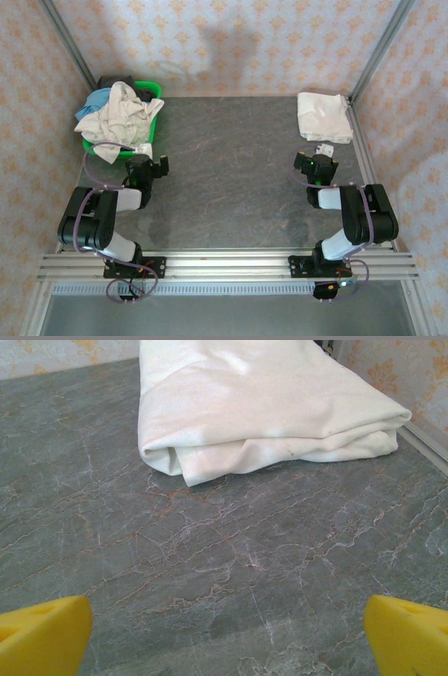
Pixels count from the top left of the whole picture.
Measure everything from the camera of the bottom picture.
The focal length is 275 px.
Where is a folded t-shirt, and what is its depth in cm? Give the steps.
Location: (259, 406)
Opposite edges: (139, 413), (411, 413)
Size in the image = 411 - 139 = 272 px
Physical size ~ 22.9 cm
Depth = focal length * physical size / size in the image = 275 * 22.9 / 272 = 23.2 cm
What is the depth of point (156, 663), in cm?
13.8
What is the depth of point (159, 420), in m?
0.220
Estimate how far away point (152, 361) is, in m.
0.294
